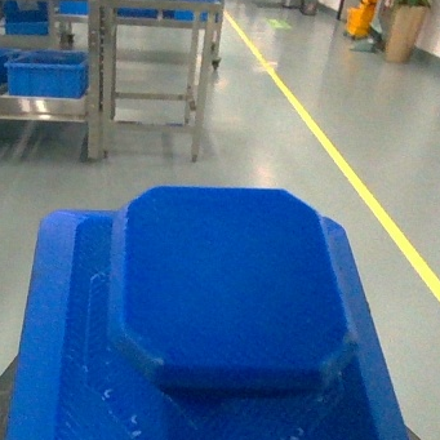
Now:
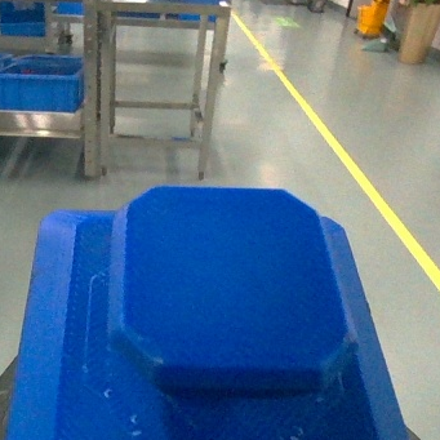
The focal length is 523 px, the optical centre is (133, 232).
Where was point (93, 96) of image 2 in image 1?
[96, 86]
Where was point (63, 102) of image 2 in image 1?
[69, 89]
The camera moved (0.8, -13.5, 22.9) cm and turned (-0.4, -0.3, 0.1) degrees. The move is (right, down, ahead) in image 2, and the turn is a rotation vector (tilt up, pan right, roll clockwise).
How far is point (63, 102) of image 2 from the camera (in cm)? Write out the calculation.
Same point in image 1: (69, 89)
Lens distortion: small
With the camera's turn undone = (69, 89) rotated by (0.4, 0.3, -0.1) degrees = (71, 85)
Parallax in y = 85 − 102 = -17 px
Pixels from centre = 85 − 232 = -147 px
Depth = (focal length × move down − pixels from centre × move ahead) / parallax = (523 × (-13.5) − (-147) × 22.9) / (-17) = (-7060.5 − (-3366.3)) / (-17) = -3694.2 / (-17) = 217.3 cm
